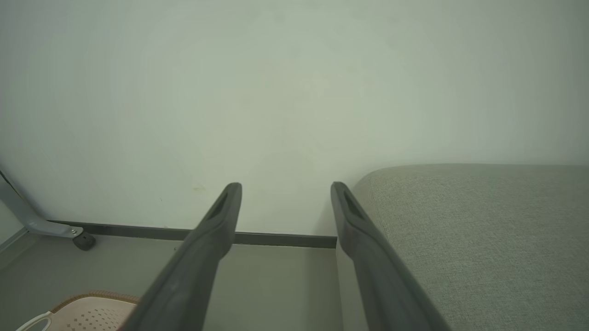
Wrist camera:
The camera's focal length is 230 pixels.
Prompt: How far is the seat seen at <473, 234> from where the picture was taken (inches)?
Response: I'd say 10.5 in.

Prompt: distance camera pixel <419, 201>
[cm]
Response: Depth: 33.4 cm.

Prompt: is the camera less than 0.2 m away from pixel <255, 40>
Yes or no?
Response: no

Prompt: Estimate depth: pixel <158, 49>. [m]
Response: Maybe 0.414 m.

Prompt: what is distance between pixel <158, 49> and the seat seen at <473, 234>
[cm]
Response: Approximately 59.0 cm.

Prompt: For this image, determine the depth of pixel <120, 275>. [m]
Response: Close to 0.625 m.

